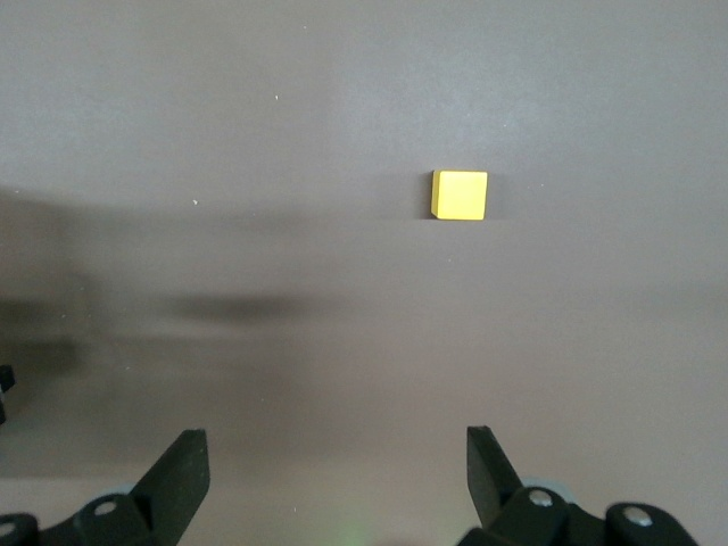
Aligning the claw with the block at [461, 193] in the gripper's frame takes 4.5 inches to the right and 4.3 inches up.
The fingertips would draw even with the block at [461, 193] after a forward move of 12.3 inches.
